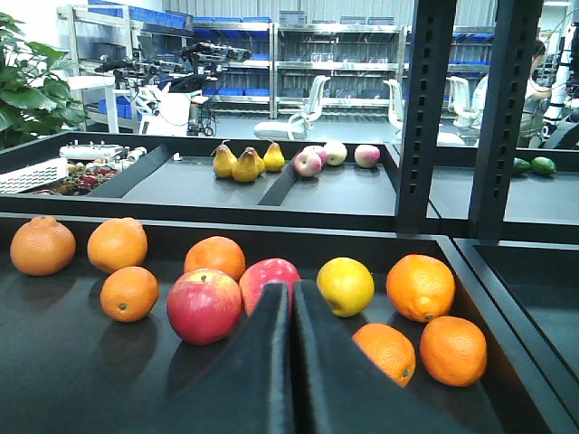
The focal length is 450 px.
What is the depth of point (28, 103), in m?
2.136
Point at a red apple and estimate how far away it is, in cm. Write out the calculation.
Position in the image: (204, 300)
Opposite edges: (168, 316), (241, 295)
Size in the image = √((241 - 168)² + (316 - 295)²) = 76 px
Real size ≈ 9.3 cm
Distance = focal length × real size / size in the image = 450 × 9.3 / 76 = 55.1 cm
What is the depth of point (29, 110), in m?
2.264
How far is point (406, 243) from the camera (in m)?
0.766
